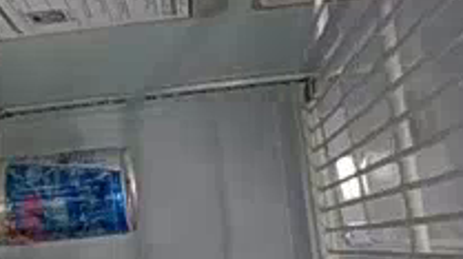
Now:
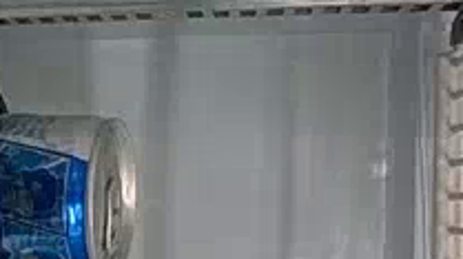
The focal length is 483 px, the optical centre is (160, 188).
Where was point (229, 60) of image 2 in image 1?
[174, 122]
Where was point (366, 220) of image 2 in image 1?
[275, 213]
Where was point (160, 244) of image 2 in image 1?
[144, 248]
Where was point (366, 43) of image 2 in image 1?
[258, 102]
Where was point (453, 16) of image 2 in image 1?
[303, 86]
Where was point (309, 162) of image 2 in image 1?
[234, 181]
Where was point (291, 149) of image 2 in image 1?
[221, 174]
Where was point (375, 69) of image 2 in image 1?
[266, 118]
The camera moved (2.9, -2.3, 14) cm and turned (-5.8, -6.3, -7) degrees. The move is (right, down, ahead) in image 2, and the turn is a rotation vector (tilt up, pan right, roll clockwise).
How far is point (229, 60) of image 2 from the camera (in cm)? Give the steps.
Same point in image 1: (174, 122)
Lens distortion: small
Without the rotation = (174, 122) rotated by (5.8, 6.3, 7) degrees = (240, 76)
Disparity in y = 76 − 60 = 16 px
Pixels from centre = 76 − 188 = -112 px
Depth = (focal length × move down − pixels from centre × move ahead) ÷ disparity = (483 × (-2.3) − (-112) × 14) ÷ 16 = (-1110.9 − (-1568)) ÷ 16 = 457.1 ÷ 16 = 28.6 cm
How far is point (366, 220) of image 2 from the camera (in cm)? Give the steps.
Same point in image 1: (275, 213)
Lens distortion: small
Without the rotation = (275, 213) rotated by (5.8, 6.3, 7) degrees = (331, 182)
Disparity in y = 182 − 220 = -38 px
Pixels from centre = 182 − 188 = -6 px
Depth = (focal length × move down − pixels from centre × move ahead) ÷ disparity = (483 × (-2.3) − (-6) × 14) ÷ (-38) = (-1110.9 − (-84)) ÷ (-38) = -1026.9 ÷ (-38) = 27.0 cm
